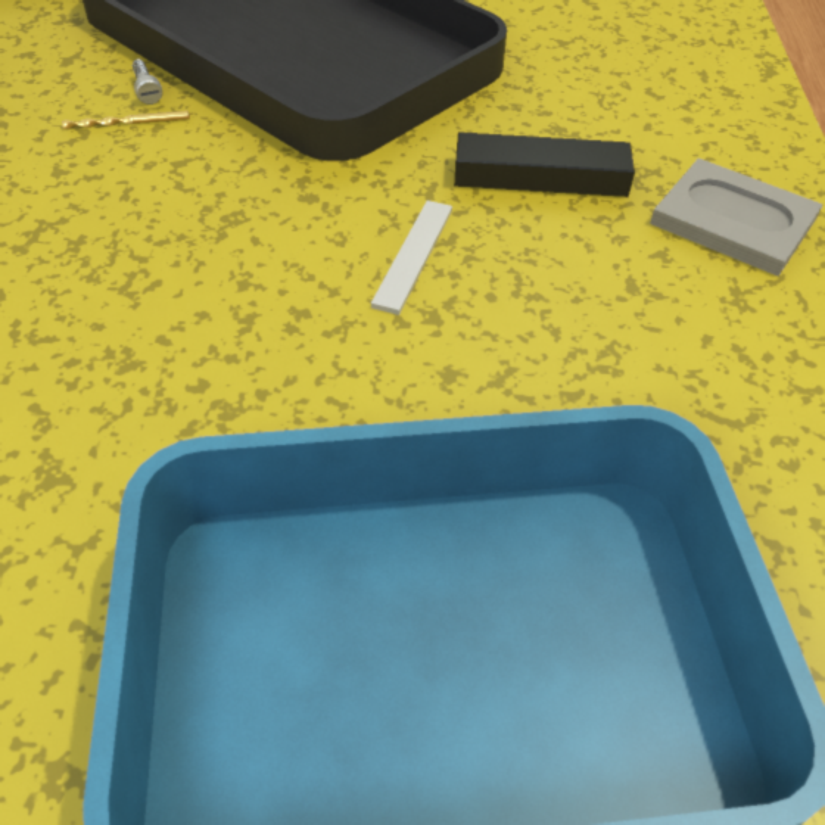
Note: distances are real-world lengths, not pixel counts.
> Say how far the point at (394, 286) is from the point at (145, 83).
216 millimeters
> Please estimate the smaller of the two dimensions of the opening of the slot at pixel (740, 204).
28 millimeters
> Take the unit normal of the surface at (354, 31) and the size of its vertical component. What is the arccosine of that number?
0 degrees
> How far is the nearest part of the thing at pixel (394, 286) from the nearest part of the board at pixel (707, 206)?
102 millimeters
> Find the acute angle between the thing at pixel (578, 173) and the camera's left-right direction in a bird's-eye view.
4 degrees
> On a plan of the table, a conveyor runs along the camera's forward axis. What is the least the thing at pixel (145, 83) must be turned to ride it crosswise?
67 degrees
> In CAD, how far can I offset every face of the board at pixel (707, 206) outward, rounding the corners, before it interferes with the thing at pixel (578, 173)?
19 millimeters
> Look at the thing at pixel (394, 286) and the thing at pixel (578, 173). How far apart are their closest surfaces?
20 millimeters
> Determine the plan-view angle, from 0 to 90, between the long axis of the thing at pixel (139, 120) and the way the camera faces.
79 degrees
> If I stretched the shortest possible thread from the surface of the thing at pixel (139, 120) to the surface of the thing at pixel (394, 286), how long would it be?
156 millimeters
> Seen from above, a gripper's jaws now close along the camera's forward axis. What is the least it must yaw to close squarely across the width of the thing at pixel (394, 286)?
71 degrees
